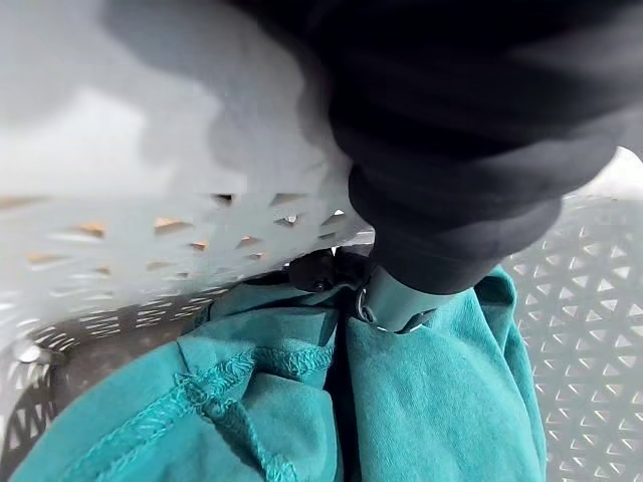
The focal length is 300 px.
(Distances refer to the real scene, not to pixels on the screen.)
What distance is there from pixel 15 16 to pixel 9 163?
1.9cm

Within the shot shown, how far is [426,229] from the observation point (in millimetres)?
64

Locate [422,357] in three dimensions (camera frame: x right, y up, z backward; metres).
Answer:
(0.030, -0.035, -0.099)

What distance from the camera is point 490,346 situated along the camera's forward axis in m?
0.114

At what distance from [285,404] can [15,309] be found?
78 millimetres

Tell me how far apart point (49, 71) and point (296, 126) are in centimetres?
3.3

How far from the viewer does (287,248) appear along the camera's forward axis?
0.300 ft

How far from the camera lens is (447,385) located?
98mm

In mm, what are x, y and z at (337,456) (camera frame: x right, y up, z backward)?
(2, -57, -84)

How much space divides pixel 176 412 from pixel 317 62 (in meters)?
0.083

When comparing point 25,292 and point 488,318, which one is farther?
point 488,318

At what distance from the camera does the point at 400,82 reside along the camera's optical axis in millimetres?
48

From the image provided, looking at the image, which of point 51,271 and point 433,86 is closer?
point 433,86

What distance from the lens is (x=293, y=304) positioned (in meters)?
0.105

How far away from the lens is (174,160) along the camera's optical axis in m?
0.050

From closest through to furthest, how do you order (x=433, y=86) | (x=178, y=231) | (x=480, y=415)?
(x=433, y=86) < (x=178, y=231) < (x=480, y=415)

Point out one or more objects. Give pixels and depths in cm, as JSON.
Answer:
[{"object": "teal garment", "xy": [432, 403], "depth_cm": 9.5}]

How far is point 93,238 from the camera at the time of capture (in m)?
0.062
